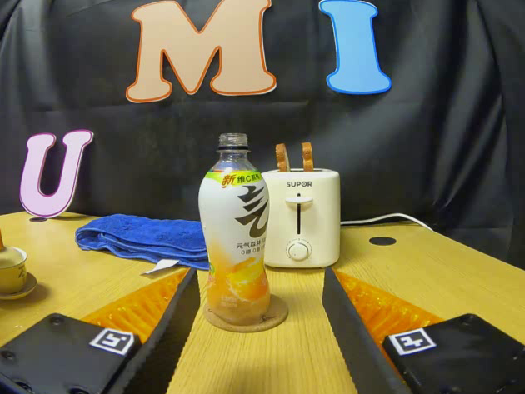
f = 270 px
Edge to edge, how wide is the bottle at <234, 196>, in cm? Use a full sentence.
The estimated width of the bottle at <234, 196> is 5.4cm.
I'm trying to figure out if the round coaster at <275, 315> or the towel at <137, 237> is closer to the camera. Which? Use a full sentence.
For the round coaster at <275, 315> versus the towel at <137, 237>, closer to the camera is the round coaster.
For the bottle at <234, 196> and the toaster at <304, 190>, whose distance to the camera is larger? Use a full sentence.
Between the bottle at <234, 196> and the toaster at <304, 190>, the more distant from the lens is the toaster.
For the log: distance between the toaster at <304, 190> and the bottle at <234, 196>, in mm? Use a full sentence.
Measured point to point, the toaster at <304, 190> and the bottle at <234, 196> are 181mm apart.
